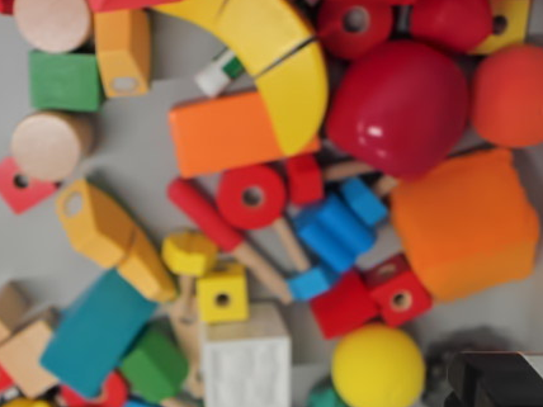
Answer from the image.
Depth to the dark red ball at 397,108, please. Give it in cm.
36 centimetres, roughly.
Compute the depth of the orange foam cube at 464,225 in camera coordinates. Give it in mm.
406 millimetres from the camera.
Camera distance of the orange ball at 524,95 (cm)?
It's roughly 38 centimetres from the lens.
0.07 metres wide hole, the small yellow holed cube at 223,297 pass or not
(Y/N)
Y
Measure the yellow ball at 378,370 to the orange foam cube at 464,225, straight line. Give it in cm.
Around 11 centimetres.
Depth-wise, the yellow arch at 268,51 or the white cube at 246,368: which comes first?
The yellow arch is closest.
